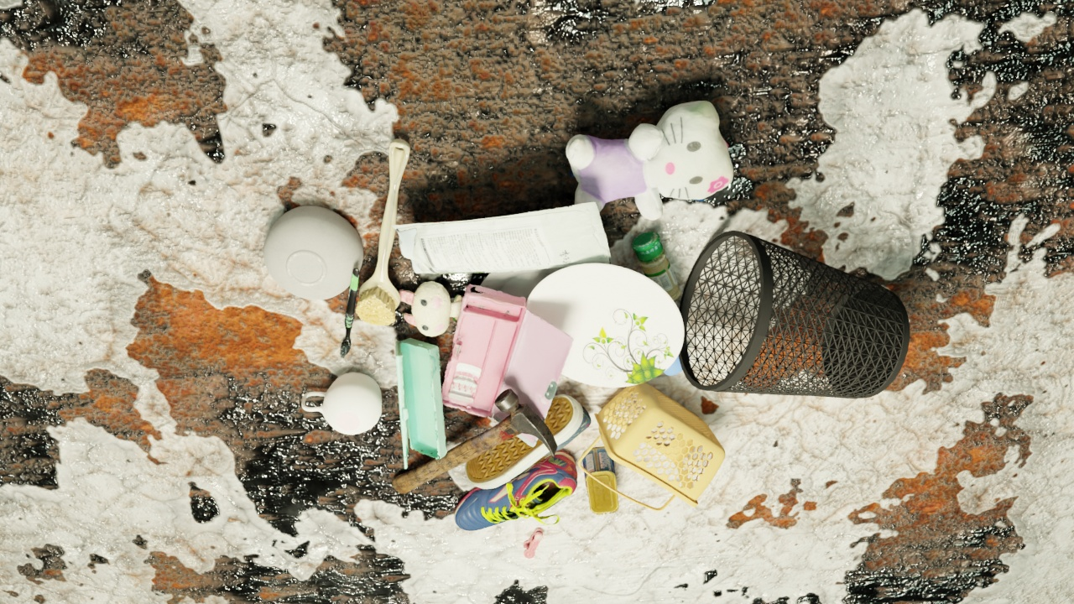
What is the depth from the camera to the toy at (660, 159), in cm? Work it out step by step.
Edge pixels: (575, 191), (727, 144)
Real size parallel to the image plane ≈ 20.4 cm
Size in the image = sqrt((727 - 575)^2 + (191 - 144)^2) = 159 px
Focal length ≈ 770 px
Distance = focal length * real size / size in the image = 770 * 20.4 / 159 = 98.8 cm
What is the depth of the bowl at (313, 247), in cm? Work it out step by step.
Edge pixels: (263, 252), (363, 252)
Real size parallel to the image plane ≈ 13.7 cm
Size in the image = 363 - 263 = 100 px
Distance = focal length * real size / size in the image = 770 * 13.7 / 100 = 105.5 cm
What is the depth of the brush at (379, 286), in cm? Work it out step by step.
Edge pixels: (409, 145), (371, 324)
Real size parallel to the image plane ≈ 25.0 cm
Size in the image = sqrt((409 - 371)^2 + (324 - 145)^2) = 183 px
Distance = focal length * real size / size in the image = 770 * 25.0 / 183 = 105.2 cm
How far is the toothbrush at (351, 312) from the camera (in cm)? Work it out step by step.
Edge pixels: (356, 267), (344, 356)
Real size parallel to the image plane ≈ 13.0 cm
Size in the image = sqrt((356 - 344)^2 + (356 - 267)^2) = 90 px
Distance = focal length * real size / size in the image = 770 * 13.0 / 90 = 111.2 cm
